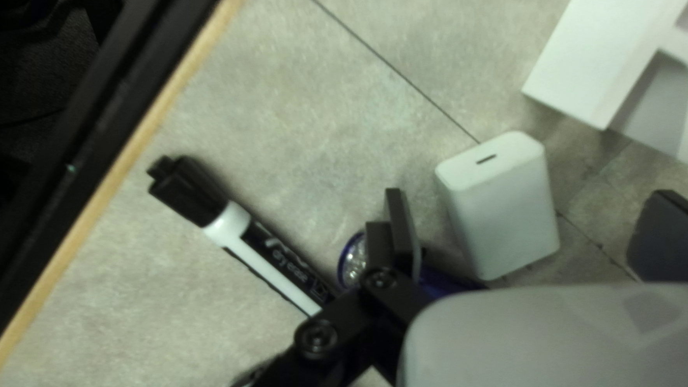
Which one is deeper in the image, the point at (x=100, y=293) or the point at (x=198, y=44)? the point at (x=100, y=293)
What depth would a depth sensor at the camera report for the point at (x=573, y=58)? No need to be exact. approx. 6 inches
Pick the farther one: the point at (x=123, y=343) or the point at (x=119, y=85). the point at (x=123, y=343)
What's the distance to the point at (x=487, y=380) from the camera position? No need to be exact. approx. 3 inches
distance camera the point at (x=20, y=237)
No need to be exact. approx. 6 inches
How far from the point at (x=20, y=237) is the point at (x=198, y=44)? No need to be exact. approx. 4 inches
